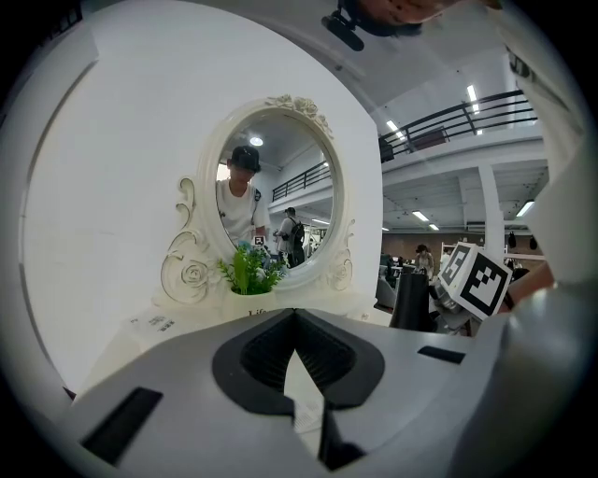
Which one is more distant from the lens: point 377,189 or point 315,123?
(1) point 377,189
(2) point 315,123
Answer:
(1) point 377,189
From the camera's point of view, is point 320,119 more than 1.1 m away?
(1) No
(2) Yes
Answer:
(1) No
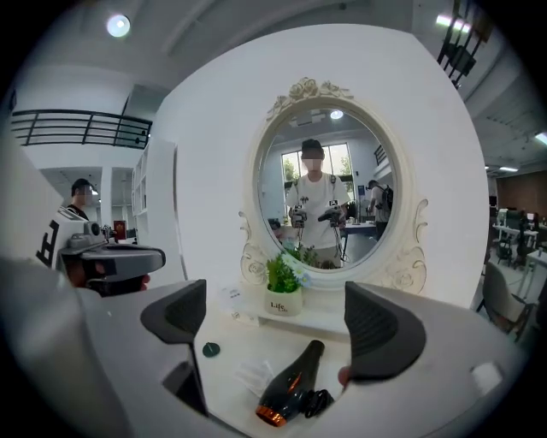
Which one is more distant from the lens: point 255,134 or point 295,272?
(1) point 255,134
(2) point 295,272
Answer:
(1) point 255,134
From the camera's point of view, is point 338,317 more than 0.5 m away?
(1) No
(2) Yes
Answer:
(1) No
